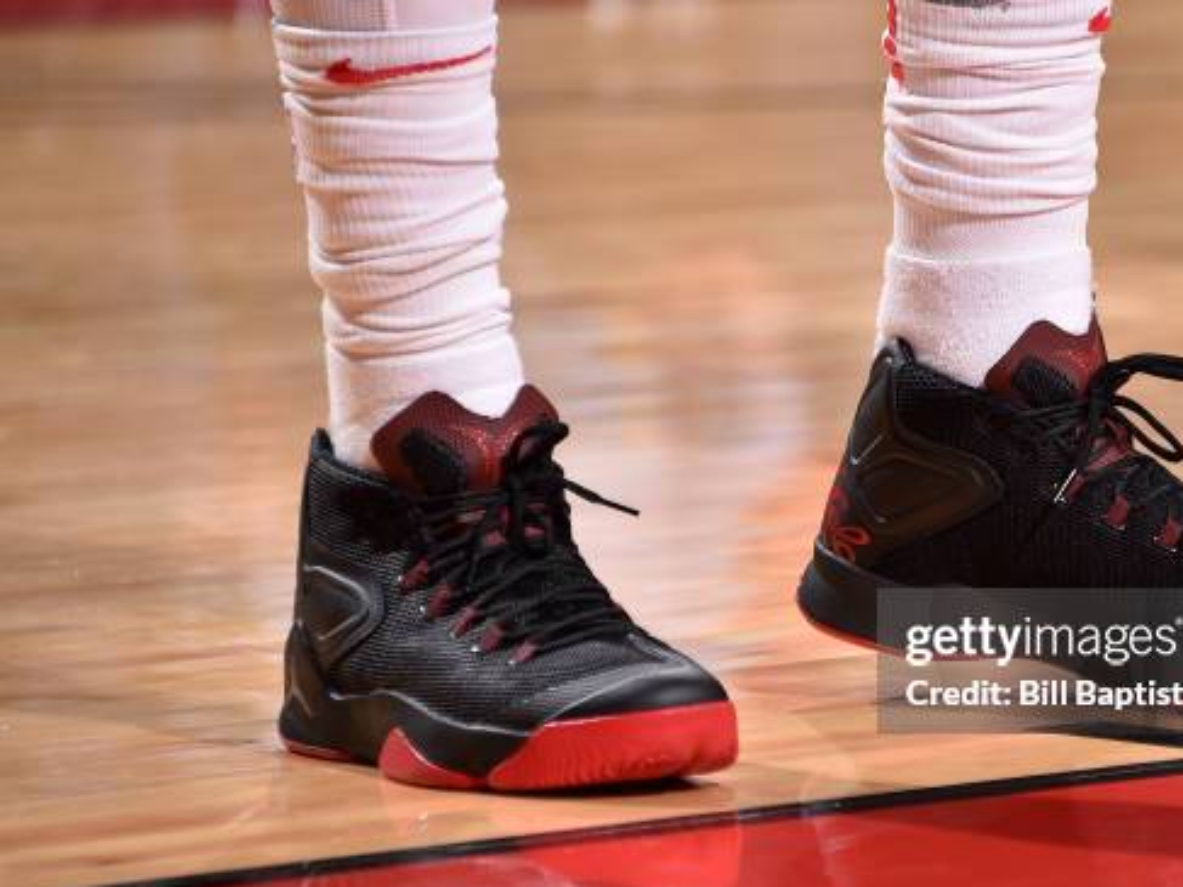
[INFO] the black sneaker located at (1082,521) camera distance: 2.34 m
